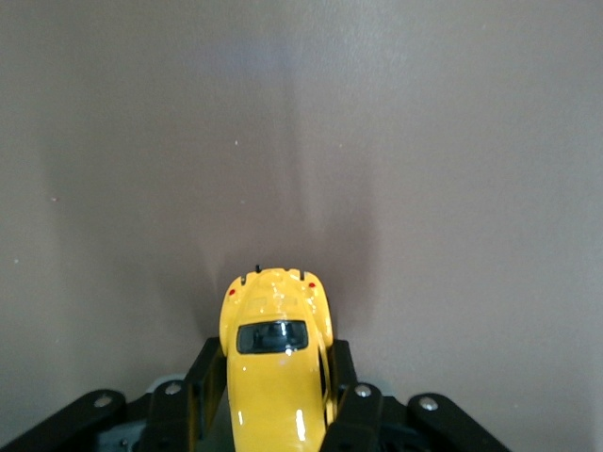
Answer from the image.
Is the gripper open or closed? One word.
Closed
I need to know: is point 360,401 over 0.07 m from the camera? Answer yes or no.
yes
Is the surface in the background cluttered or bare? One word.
Bare
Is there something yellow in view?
Yes, there is a yellow toy car.
